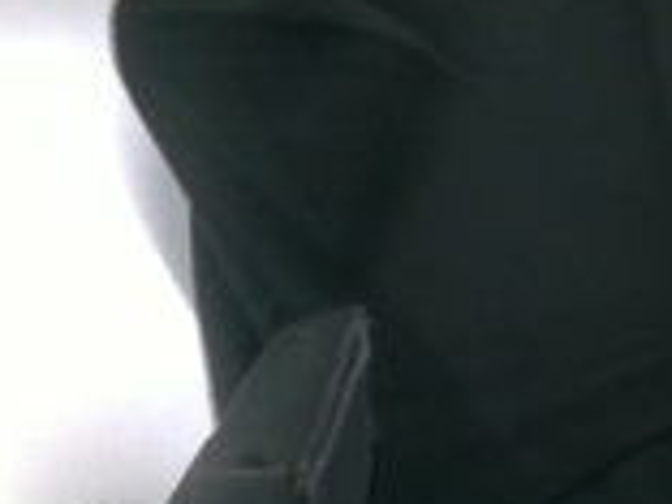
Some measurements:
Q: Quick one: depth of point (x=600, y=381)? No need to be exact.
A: 128 mm.
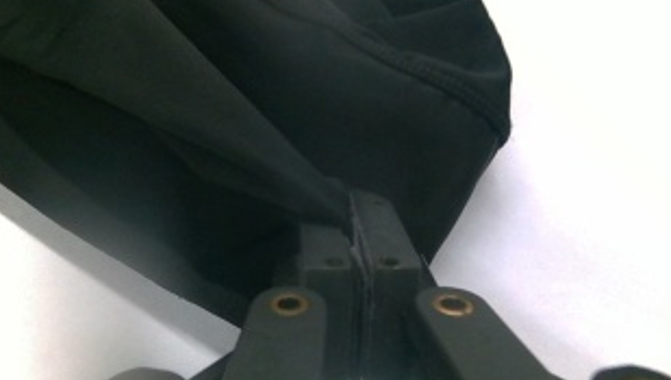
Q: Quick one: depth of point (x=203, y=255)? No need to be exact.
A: 102 mm.
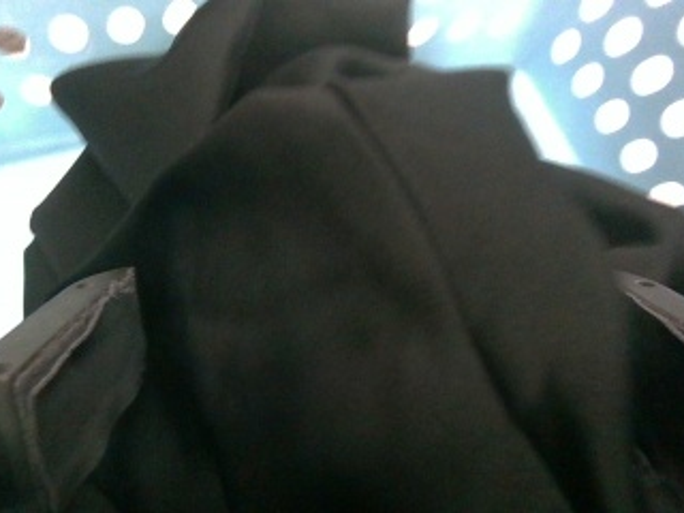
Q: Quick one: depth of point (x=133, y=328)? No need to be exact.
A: 84 mm.
